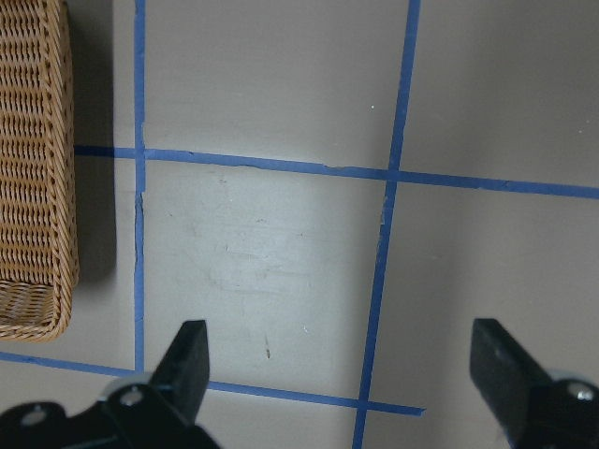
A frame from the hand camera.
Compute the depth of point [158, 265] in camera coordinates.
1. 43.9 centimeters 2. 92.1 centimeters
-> 1
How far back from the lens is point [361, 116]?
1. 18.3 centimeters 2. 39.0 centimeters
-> 2
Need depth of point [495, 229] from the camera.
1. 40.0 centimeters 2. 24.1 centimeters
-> 1
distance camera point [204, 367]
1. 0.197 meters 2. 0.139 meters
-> 2
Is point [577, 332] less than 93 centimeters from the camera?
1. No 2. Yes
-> 2
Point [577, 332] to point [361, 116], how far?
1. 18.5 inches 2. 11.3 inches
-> 2
